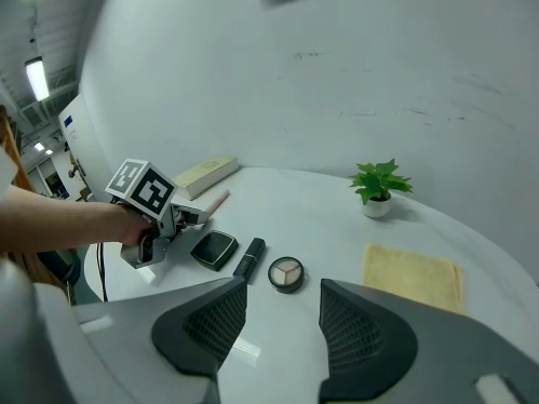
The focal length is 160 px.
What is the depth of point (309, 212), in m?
0.341
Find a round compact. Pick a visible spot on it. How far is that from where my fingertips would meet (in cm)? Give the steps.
Where the fingertips would meet: pixel (276, 281), depth ≈ 10.7 cm
Round compact: pixel (284, 272), depth ≈ 21.6 cm
Ahead = object depth − fingertip depth = 21.6 − 10.7 = 10.9 cm
Right of the fingertips ≈ 0.4 cm
Down from the fingertips ≈ 4.2 cm
Straight-line distance = √(ahead² + right² + down²) = √(10.9² + 0.4² + 4.2²) = 11.7 cm
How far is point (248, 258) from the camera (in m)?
0.237
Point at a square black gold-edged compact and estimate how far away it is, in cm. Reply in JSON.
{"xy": [215, 247], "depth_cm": 26.2}
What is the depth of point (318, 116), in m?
0.395
